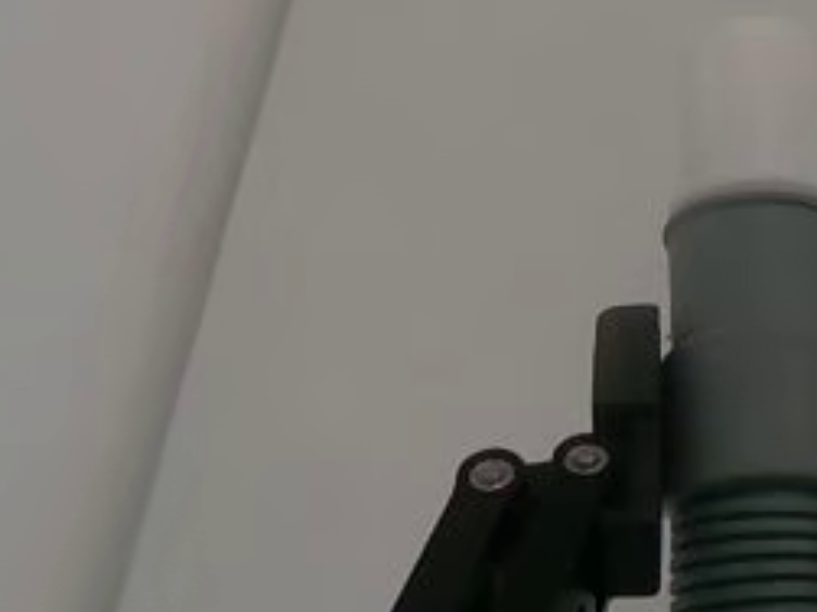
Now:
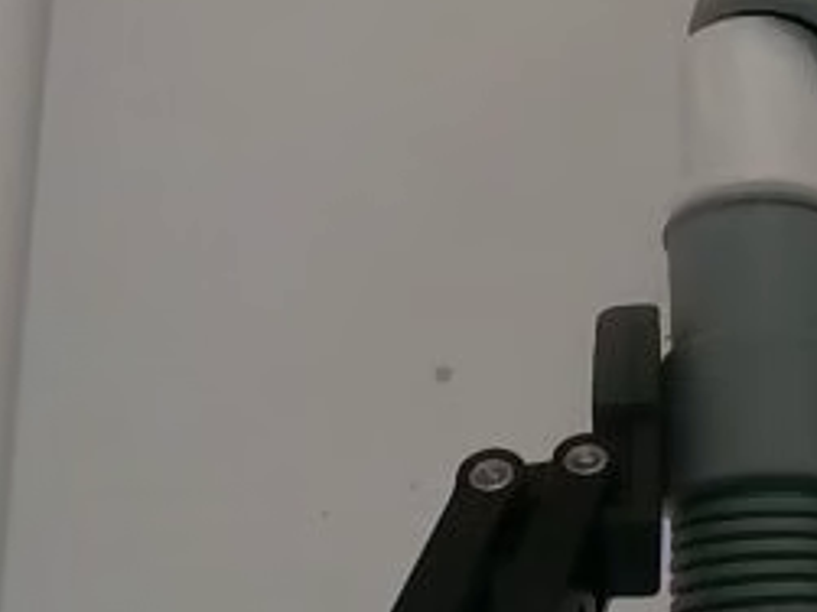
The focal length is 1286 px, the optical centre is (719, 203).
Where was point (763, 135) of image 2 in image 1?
moved
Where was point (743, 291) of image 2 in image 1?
moved
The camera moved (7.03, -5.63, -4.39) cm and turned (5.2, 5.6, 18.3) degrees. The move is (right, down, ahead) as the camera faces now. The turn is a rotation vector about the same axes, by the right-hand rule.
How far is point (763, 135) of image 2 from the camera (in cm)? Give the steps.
Match in image 1: it moved, so can't triangulate
Depth by eye: about 15.8 cm
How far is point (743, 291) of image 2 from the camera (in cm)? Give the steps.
Match in image 1: it moved, so can't triangulate
Depth by eye: about 15.0 cm
